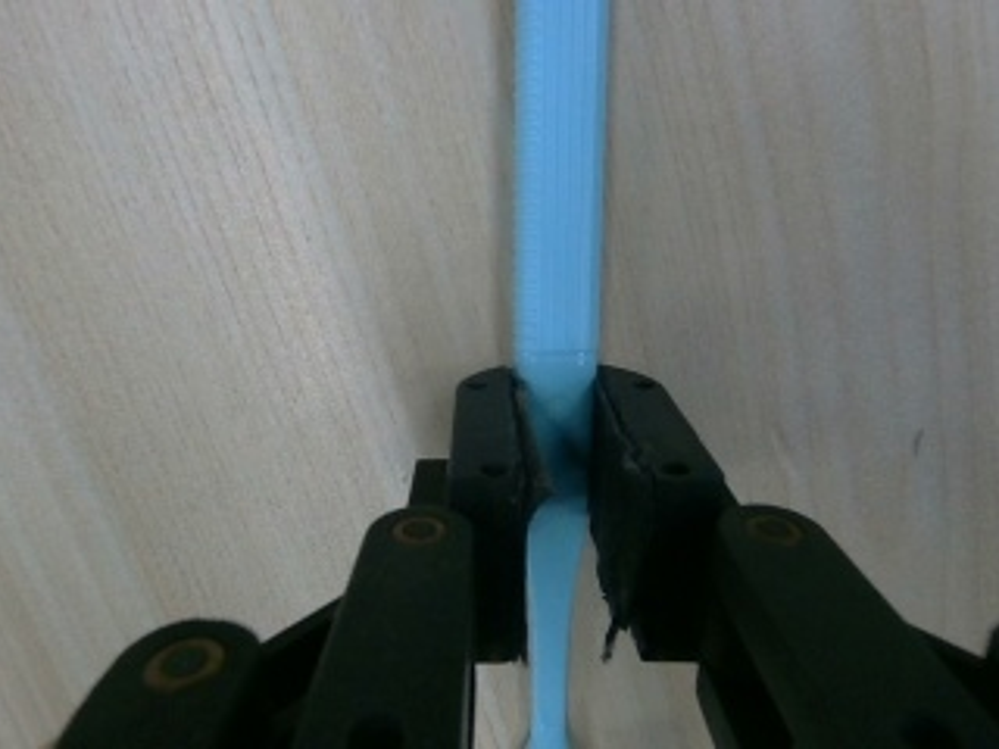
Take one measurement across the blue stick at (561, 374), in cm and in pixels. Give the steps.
True span ≈ 1.0 cm
Endpoints: (517, 373), (595, 375)
Apparent span = √((595 − 517)² + (375 − 373)²) = 78 px
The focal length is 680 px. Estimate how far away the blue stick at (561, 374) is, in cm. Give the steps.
Depth = focal length × true span ÷ apparent span = 680 × 1.0 ÷ 78 = 8.7 cm
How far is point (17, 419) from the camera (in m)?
0.11
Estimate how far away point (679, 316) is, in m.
0.11
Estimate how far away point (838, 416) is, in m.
0.11
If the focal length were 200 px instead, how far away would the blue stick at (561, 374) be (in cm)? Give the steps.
Depth = focal length × true span ÷ apparent span = 200 × 1.0 ÷ 78 = 2.6 cm
